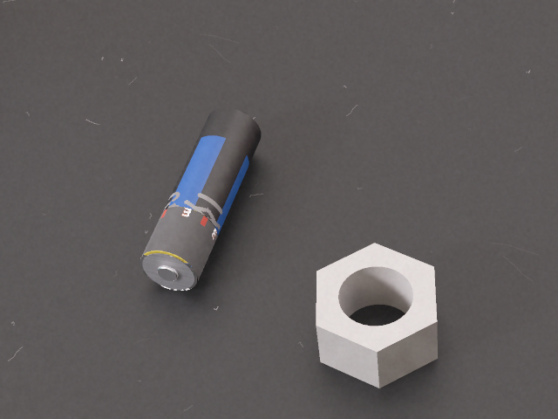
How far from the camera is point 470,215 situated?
53.1 centimetres

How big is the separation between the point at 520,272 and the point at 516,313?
0.018 meters

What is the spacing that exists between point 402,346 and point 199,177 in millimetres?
100

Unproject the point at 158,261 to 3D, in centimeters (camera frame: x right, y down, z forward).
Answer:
(-4.1, 1.8, 51.0)

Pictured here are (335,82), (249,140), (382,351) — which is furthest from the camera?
(335,82)

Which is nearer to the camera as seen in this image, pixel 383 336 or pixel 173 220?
pixel 383 336

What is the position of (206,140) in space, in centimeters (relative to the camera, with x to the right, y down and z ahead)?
(-2.6, -2.4, 53.8)

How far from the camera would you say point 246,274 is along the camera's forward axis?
522mm

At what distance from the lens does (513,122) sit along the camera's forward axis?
55.8cm

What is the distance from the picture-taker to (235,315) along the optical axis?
20.11 inches

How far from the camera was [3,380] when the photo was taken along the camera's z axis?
0.502 metres

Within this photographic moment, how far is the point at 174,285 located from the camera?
51.8 cm

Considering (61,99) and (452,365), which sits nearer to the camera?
(452,365)

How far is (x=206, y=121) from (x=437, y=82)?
92 millimetres

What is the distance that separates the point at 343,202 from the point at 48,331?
0.375 feet

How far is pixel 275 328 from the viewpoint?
506mm

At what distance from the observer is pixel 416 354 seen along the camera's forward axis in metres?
0.483
